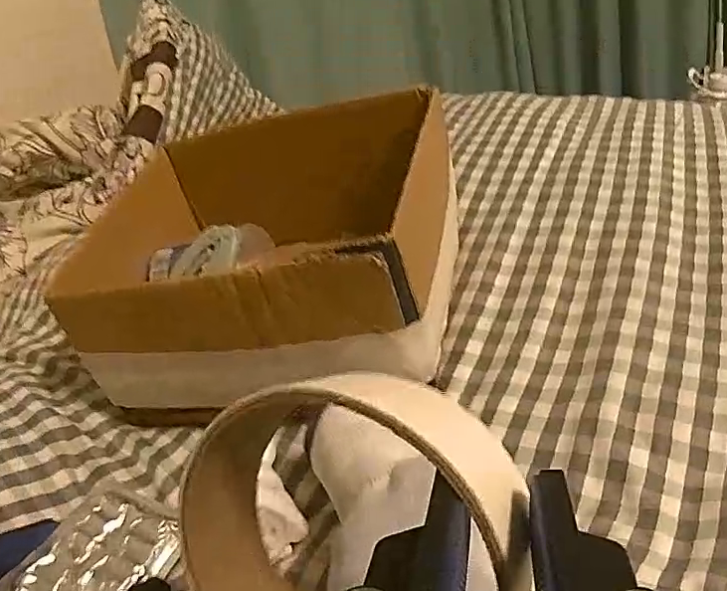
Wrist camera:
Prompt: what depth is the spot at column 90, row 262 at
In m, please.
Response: 0.367m.

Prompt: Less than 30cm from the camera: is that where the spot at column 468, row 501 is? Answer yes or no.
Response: Yes

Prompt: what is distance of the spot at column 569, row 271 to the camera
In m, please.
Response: I'd estimate 0.375m.

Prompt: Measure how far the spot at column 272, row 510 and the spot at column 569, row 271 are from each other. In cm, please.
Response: 23.4cm or so.

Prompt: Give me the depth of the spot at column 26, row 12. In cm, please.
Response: Looks like 69.7cm.

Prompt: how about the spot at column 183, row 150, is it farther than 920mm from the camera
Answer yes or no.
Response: No

